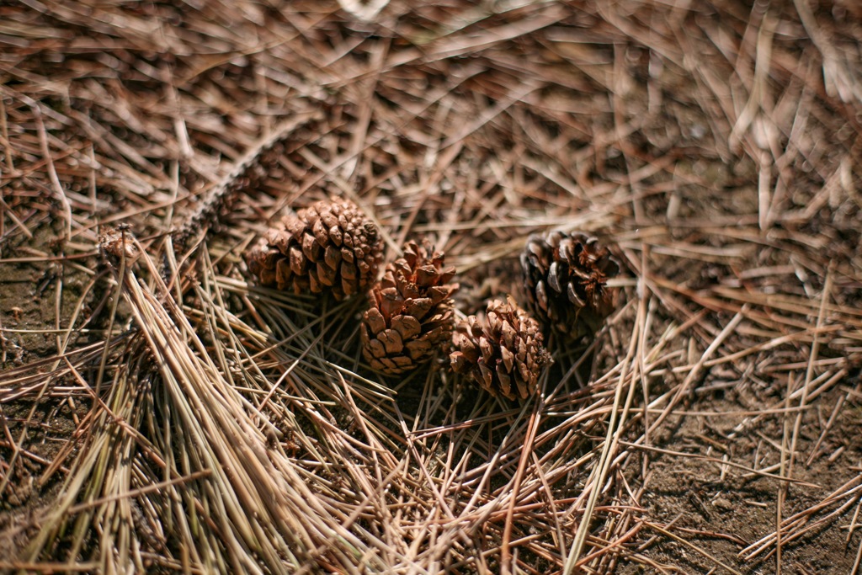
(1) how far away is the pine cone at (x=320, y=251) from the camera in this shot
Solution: That's 33.2 centimetres.
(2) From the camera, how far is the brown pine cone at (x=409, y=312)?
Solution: Estimated at 32.0 centimetres.
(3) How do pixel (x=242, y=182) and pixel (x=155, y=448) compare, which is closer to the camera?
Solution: Pretty sure it's pixel (x=155, y=448).
